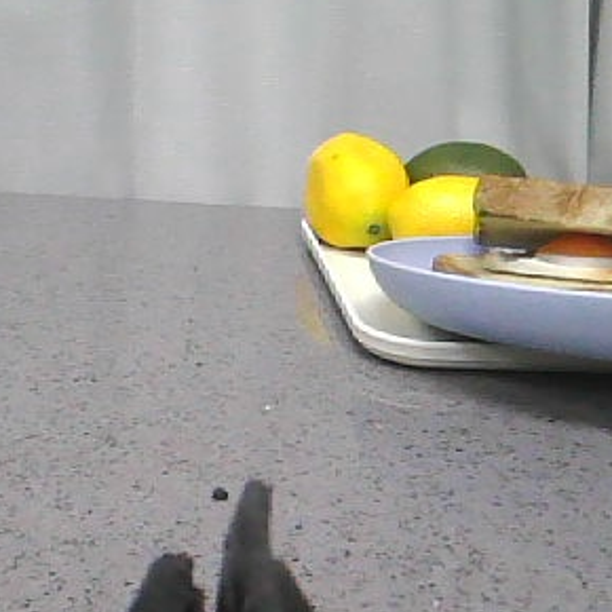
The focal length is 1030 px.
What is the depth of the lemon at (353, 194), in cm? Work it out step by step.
True size ≈ 7.3 cm
Edges: (343, 245), (365, 135)
Size in the image = √((365 - 343)² + (245 - 135)²) = 112 px
Distance = focal length × true size / size in the image = 1030 × 7.3 / 112 = 67.1 cm
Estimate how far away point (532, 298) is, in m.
0.398
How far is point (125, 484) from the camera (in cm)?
34.9
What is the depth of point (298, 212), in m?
0.776
